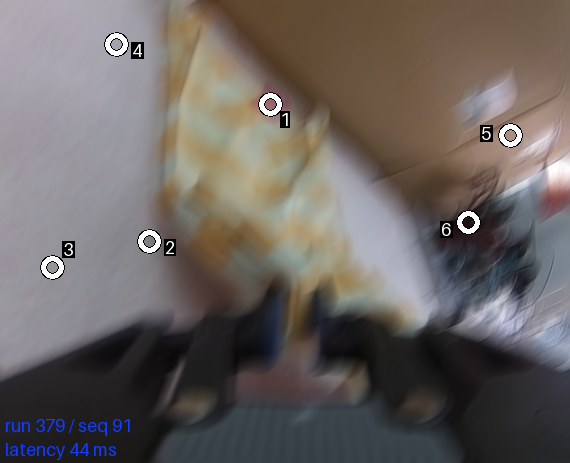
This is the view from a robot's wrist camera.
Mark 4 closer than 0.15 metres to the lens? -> No.
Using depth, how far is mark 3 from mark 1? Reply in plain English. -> Somewhere around 0.304 metres.
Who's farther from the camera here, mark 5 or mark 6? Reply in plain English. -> My answer is mark 6.
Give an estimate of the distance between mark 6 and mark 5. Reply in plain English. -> The distance is about 0.222 metres.
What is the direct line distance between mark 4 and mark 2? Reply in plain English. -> Roughly 0.151 metres.
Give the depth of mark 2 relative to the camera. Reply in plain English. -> 0.211 metres.
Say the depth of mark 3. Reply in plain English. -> It's 0.154 metres away.
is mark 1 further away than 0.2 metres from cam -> Yes.
